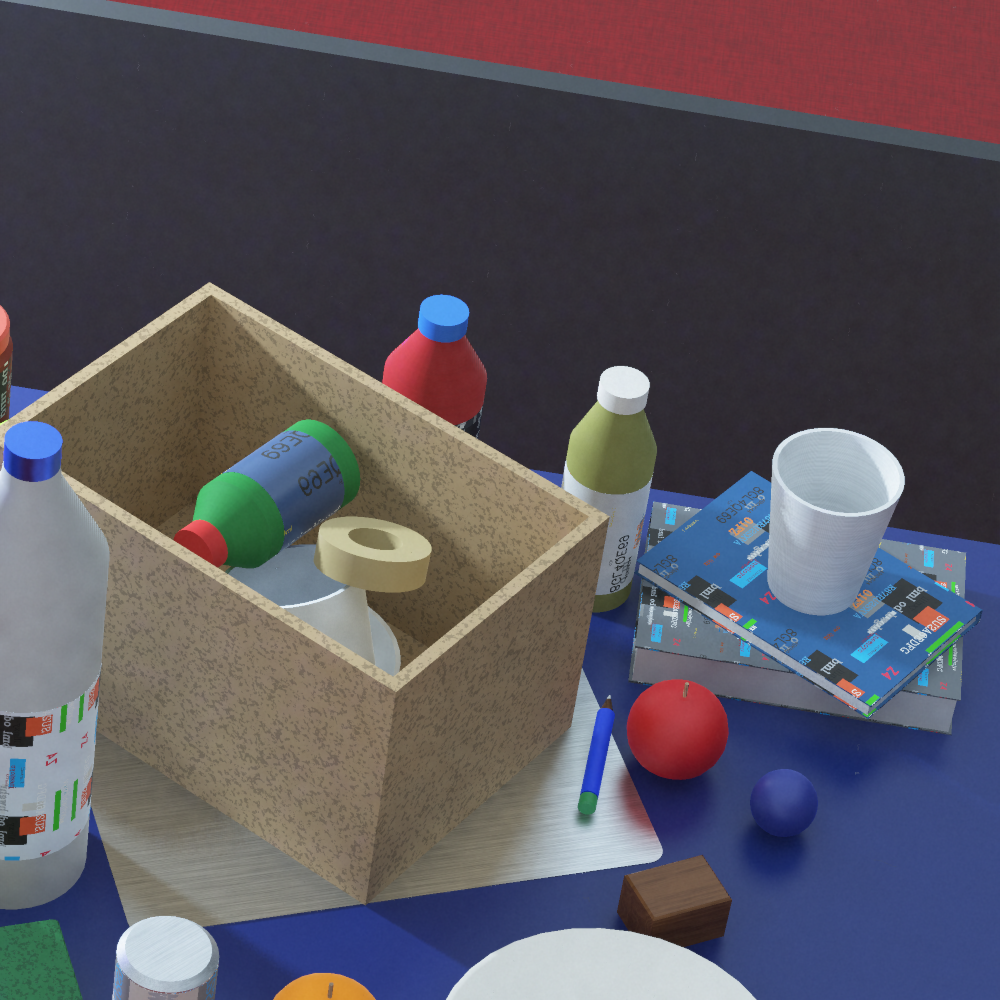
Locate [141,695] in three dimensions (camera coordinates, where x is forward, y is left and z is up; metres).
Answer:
(2.385, 0.207, -0.113)

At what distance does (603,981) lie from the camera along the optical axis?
2.317m

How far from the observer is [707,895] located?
234.3 cm

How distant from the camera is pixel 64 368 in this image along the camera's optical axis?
2.990m

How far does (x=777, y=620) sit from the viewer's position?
2.513 meters

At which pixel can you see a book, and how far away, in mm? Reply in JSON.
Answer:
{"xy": [811, 647], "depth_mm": 2498}

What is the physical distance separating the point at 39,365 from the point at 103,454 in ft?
1.777

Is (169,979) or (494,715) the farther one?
(494,715)

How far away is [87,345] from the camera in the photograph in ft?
9.758

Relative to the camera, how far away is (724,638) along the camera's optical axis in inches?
98.86

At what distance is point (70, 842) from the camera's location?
230.6cm

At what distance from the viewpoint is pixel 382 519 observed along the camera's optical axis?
2.480 meters

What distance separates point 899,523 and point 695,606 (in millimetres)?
508

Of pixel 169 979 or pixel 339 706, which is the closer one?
pixel 169 979

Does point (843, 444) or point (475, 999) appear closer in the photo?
point (475, 999)

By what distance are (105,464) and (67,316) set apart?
50.6cm

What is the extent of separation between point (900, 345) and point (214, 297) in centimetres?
61.7

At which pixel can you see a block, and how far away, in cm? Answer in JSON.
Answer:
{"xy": [675, 902], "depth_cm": 233.6}

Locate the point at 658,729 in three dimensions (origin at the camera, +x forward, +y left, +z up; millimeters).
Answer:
(2421, -93, -135)
